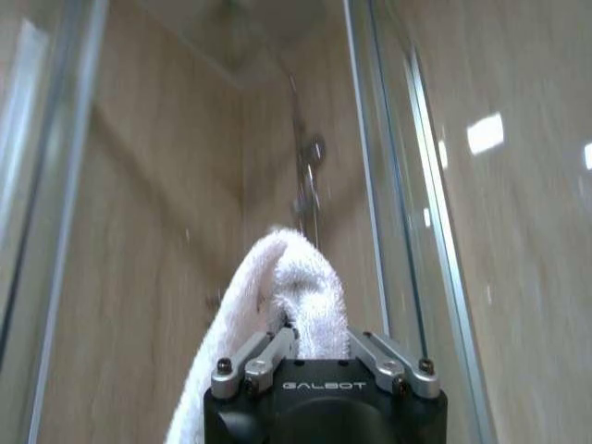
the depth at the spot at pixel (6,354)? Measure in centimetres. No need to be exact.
43 cm.

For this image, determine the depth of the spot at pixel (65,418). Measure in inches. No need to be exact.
30 in.

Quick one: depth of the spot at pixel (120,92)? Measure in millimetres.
1080 mm.

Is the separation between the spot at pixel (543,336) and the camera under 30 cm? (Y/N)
N.

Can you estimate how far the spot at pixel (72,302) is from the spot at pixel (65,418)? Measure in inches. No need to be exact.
9 in.

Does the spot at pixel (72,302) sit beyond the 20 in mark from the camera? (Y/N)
Y.

